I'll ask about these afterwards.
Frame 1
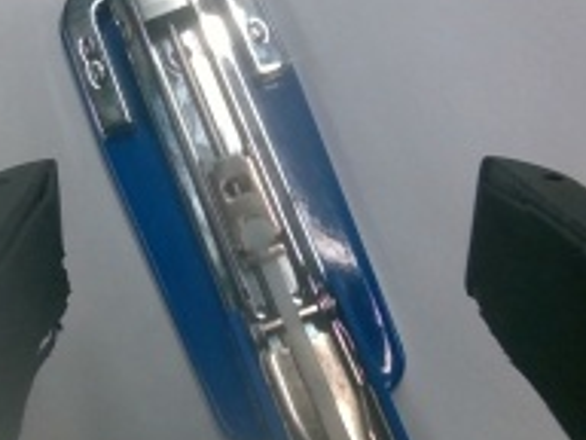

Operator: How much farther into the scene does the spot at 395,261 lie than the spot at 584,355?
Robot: 9.8 cm farther.
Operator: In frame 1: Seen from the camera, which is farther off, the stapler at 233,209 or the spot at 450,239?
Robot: The farther one is the spot at 450,239.
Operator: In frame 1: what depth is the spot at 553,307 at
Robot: The camera is 8.6 cm from the spot at 553,307.
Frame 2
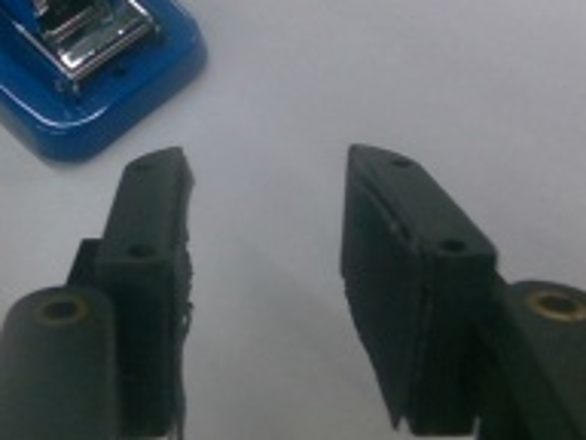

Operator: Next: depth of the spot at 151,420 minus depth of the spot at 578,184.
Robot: Something like -7.7 cm.
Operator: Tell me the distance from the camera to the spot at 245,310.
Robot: That's 13.7 cm.
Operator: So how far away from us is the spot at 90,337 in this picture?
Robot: Close to 6.7 cm.
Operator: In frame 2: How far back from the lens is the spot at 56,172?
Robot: It's about 14.6 cm away.
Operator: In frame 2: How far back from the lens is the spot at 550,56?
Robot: The spot at 550,56 sits about 17.2 cm away.
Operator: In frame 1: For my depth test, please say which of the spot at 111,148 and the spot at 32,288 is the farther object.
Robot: The spot at 111,148 is the farther one.
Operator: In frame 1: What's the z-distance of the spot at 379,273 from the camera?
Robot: 17.9 cm.
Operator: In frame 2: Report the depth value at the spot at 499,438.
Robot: 7.4 cm.
